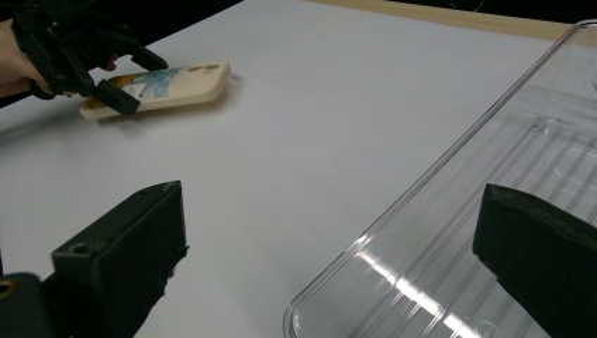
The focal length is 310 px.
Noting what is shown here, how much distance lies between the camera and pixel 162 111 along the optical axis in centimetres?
35.8

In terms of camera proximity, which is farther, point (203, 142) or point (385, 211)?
point (203, 142)

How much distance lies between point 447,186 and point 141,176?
0.26 meters

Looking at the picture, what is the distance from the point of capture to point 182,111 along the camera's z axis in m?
0.35

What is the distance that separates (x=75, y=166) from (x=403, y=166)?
1.071ft

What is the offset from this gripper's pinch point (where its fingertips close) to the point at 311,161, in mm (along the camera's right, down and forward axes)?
(3, -13, 140)

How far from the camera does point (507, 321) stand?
0.493 ft

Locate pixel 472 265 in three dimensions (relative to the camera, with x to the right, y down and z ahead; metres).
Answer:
(0.099, 0.055, 0.172)

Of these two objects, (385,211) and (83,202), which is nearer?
(385,211)

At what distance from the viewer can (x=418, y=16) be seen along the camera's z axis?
0.39m

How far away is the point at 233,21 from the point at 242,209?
1.302 ft

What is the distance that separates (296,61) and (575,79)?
263mm

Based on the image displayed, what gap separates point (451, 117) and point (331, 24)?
0.795 ft

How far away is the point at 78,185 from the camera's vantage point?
29.8 cm

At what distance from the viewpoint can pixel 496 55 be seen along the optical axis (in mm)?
299

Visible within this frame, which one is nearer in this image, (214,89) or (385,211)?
(385,211)

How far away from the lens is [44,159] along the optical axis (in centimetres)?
34.4

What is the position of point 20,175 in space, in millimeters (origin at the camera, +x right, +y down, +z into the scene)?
(-303, 7, 332)

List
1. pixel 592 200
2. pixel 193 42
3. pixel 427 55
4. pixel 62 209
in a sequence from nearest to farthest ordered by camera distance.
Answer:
pixel 592 200
pixel 62 209
pixel 427 55
pixel 193 42

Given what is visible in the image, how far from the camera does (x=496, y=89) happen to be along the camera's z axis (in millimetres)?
266

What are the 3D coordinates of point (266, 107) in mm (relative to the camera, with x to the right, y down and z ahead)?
(-32, -63, 318)

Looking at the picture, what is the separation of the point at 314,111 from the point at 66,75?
0.25 m

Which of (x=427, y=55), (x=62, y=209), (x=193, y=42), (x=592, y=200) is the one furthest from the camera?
(x=193, y=42)

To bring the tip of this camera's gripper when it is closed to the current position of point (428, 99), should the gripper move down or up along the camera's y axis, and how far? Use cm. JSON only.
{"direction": "up", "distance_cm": 6.9}

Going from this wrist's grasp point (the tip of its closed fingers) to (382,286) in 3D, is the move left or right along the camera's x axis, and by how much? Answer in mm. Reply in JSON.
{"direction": "right", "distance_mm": 39}

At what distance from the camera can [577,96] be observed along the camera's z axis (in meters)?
0.24

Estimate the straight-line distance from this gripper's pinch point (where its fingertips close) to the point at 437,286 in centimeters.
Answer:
10.6
